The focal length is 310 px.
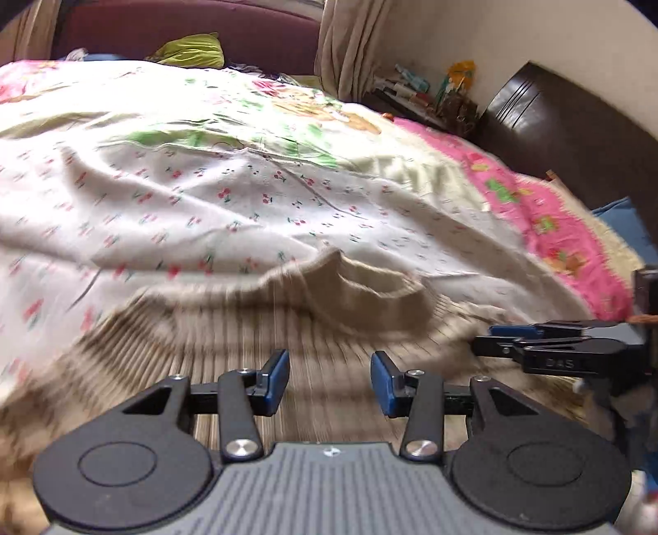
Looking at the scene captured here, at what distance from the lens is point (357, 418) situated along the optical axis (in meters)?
0.175

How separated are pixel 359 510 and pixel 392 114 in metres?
1.560

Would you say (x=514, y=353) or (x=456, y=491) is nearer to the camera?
(x=456, y=491)

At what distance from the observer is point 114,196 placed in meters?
0.213

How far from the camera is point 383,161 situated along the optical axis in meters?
0.496

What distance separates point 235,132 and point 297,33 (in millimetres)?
1609

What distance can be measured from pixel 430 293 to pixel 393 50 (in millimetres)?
1923

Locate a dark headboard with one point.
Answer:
[576, 136]

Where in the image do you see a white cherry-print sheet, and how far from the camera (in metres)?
(230, 197), 0.284 metres

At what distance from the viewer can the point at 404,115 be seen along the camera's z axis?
4.146 ft

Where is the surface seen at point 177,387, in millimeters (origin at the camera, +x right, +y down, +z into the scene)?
(-48, 31, 84)

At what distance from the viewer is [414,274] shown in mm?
283

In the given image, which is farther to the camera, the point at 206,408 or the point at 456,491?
the point at 206,408

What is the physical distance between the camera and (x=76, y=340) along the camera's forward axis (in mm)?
132

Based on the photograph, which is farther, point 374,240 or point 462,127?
point 462,127

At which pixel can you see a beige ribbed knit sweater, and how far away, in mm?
(255, 329), 184 mm

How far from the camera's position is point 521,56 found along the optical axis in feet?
3.194

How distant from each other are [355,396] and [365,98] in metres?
1.736

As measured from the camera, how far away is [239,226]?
23.3 centimetres

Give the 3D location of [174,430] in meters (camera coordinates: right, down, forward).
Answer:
(-0.037, 0.034, 0.061)
